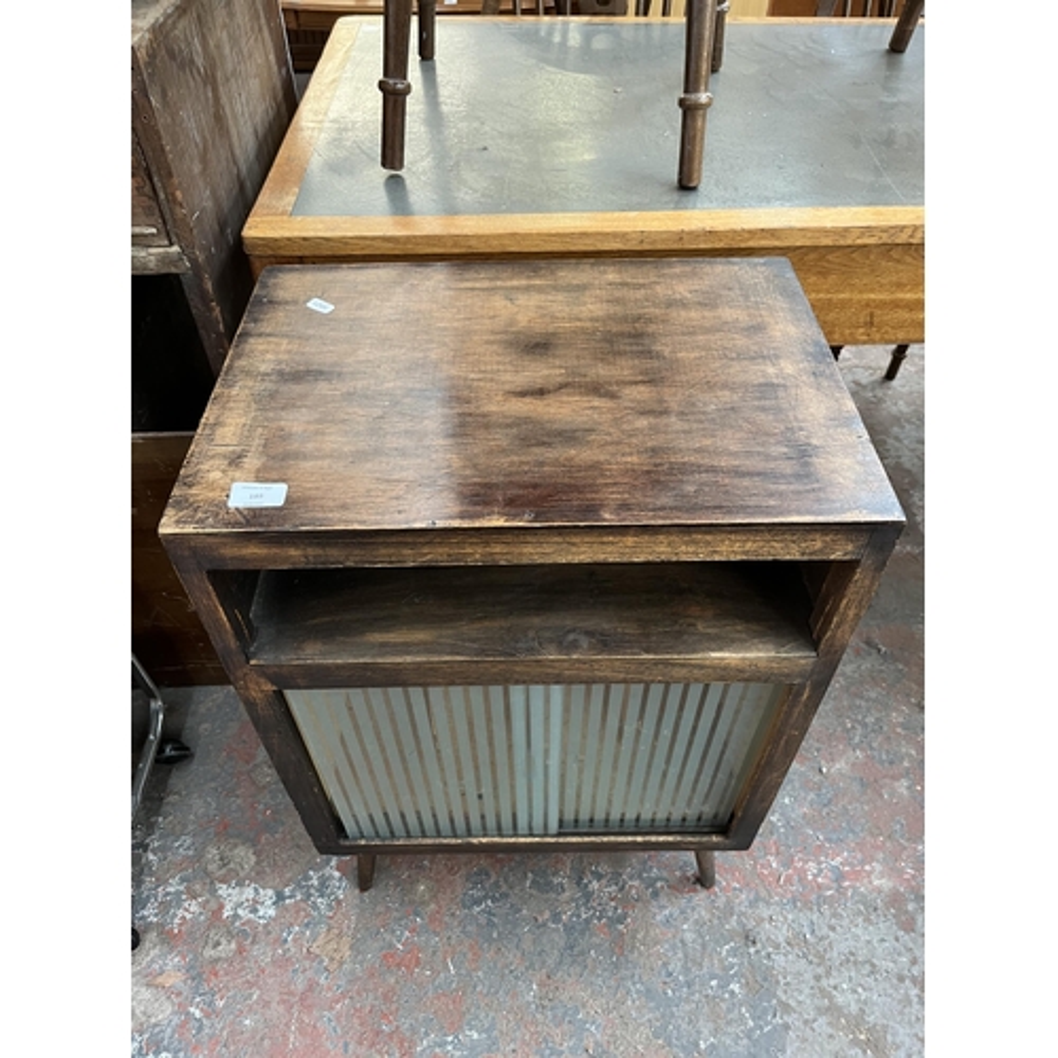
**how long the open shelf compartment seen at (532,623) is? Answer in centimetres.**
45.5 centimetres

